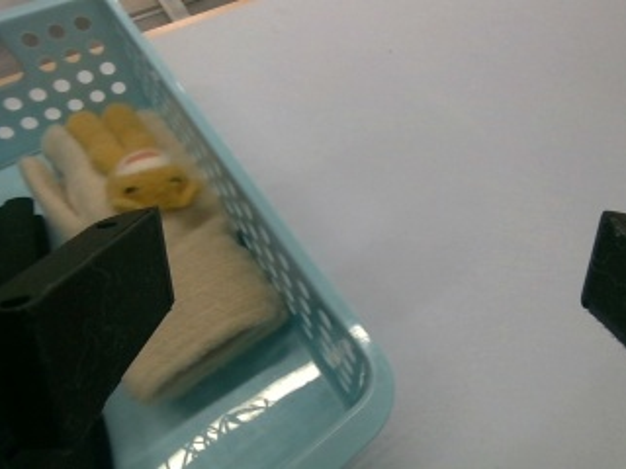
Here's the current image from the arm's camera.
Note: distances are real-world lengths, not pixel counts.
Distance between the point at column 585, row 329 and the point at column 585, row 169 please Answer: Approximately 5 inches
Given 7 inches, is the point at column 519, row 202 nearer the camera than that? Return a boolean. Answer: False
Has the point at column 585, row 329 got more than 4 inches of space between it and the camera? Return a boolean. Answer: True
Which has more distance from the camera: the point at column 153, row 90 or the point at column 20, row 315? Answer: The point at column 153, row 90
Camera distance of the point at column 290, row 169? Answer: Approximately 11 inches
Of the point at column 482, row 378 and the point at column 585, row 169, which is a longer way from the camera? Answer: The point at column 585, row 169
